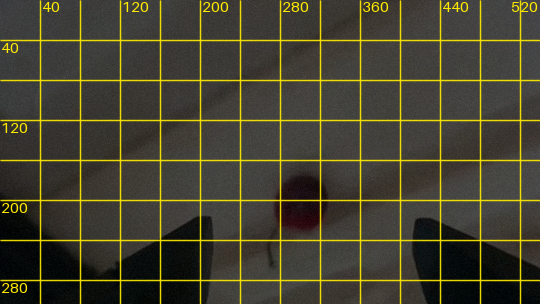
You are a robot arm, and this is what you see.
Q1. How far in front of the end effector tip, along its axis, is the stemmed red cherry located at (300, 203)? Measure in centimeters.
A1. 4.0 cm.

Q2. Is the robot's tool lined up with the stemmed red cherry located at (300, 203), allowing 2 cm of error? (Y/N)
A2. Y.

